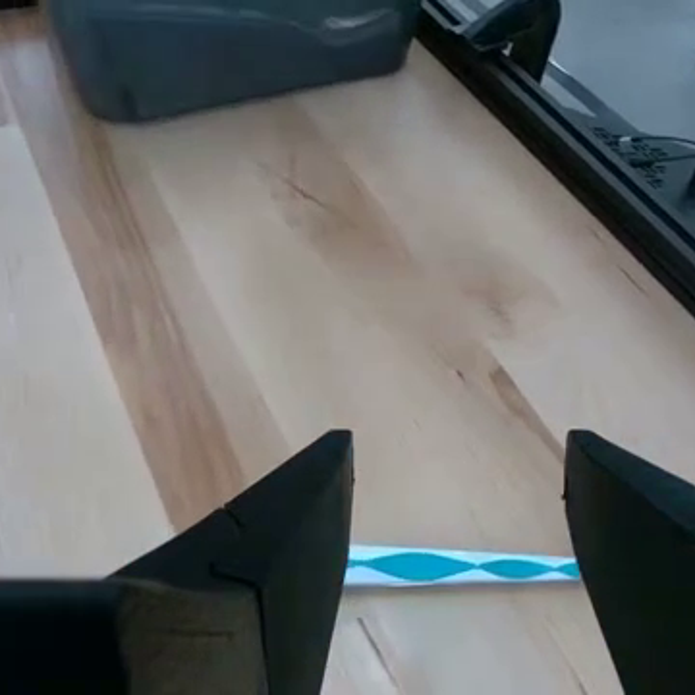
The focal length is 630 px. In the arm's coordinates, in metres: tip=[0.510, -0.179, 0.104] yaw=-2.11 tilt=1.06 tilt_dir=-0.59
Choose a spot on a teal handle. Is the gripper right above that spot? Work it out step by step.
Teal handle: at (464, 568)
Spot straight below the gripper: (405, 624)
Error right in the image ≈ 0.016 m
Error up in the image ≈ 0.013 m
Image right, in the arm's axes = (cos(yaw), sin(yaw)) = (cos(-2.11), sin(-2.11)) = (-0.513, -0.858)
Image up, in the arm's axes = (-sin(yaw), cos(yaw)) = (0.858, -0.513)
Move = error right · image right + error up · image up = 0.016 · (-0.513, -0.858) + 0.013 · (0.858, -0.513) = (0.003, -0.020) m
New position = tip + move = (0.510, -0.179) + (0.003, -0.020) = (0.513, -0.199) m
Distance to move = √(0.003² + (-0.020)²) = 0.02022 m
Lined up (within 0.02 m)? 0.02022 ≥ 0.02, so no
